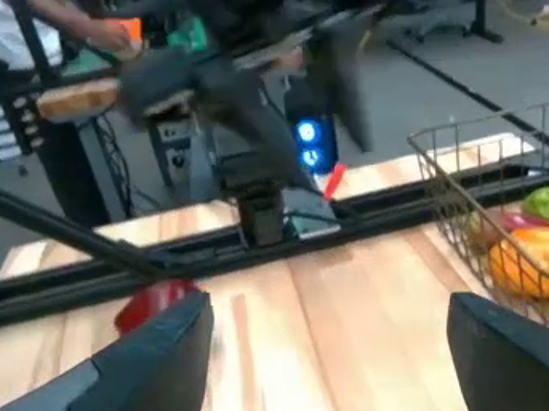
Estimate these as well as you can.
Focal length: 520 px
Ranking the spot at pixel (389, 216) and the spot at pixel (421, 18) by distance from the camera, which comes out farther? -> the spot at pixel (421, 18)
Please tell me the depth of the spot at pixel (388, 163) as seen from the camera. -> 763 mm
How do the spot at pixel (101, 408) and the spot at pixel (484, 160) compare, which is closer to the camera? -> the spot at pixel (101, 408)
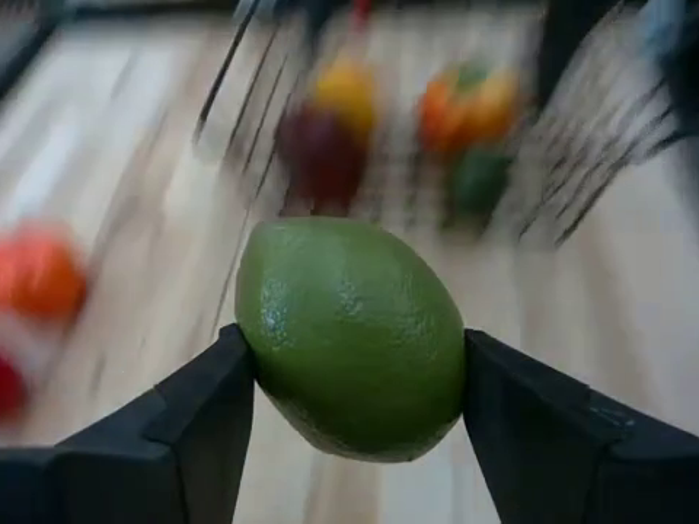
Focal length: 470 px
Ranking the spot at pixel (86, 242) and the spot at pixel (334, 275) by distance from the camera, which comes out farther? -> the spot at pixel (86, 242)
Please tell me the depth of the spot at pixel (411, 169) as seen from the camera. -> 433 mm
How do the spot at pixel (324, 210) and the spot at pixel (76, 48) compare, which is closer to the camera? -> the spot at pixel (324, 210)
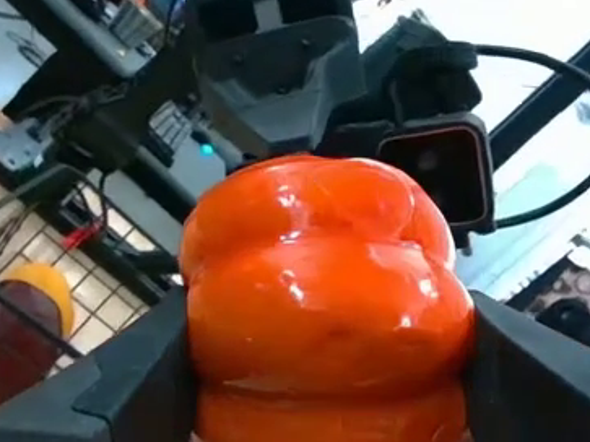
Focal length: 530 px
Ranking the spot at pixel (457, 96) and the spot at pixel (67, 15) by distance from the camera, which comes out farther? -> the spot at pixel (67, 15)
Please tell me the depth of the spot at pixel (69, 176) as seen from the camera. -> 619 mm
How do the spot at pixel (468, 410) and the spot at pixel (189, 177) compare, which is closer to the camera? -> the spot at pixel (468, 410)
